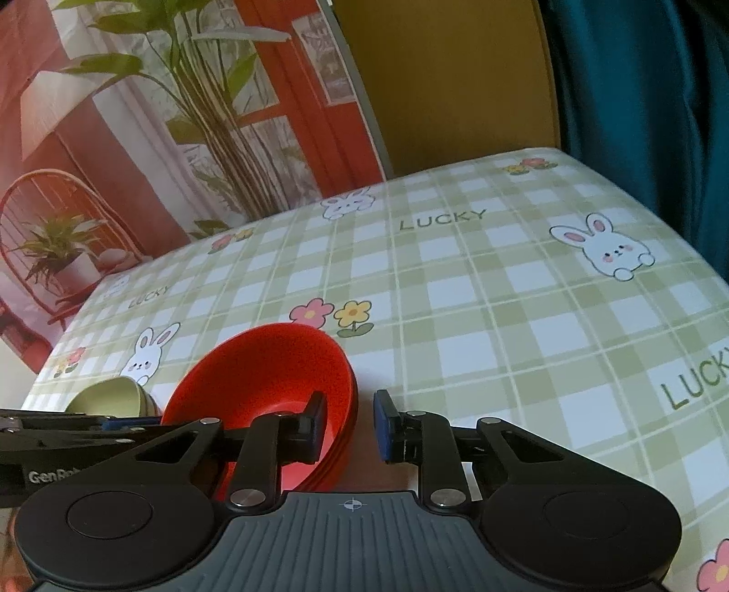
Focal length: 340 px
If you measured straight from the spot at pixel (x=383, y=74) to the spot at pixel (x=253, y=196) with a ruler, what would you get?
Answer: Somewhere around 0.299 meters.
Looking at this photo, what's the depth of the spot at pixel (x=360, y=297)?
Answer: Roughly 0.291 meters from the viewpoint.
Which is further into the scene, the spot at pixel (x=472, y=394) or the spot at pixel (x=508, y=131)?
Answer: I'd go with the spot at pixel (x=508, y=131).
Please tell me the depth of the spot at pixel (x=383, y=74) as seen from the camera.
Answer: It's about 0.398 meters away.
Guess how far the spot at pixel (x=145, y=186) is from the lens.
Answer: The camera is 0.512 meters from the spot at pixel (x=145, y=186).
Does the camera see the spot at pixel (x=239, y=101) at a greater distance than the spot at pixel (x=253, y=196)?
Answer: No
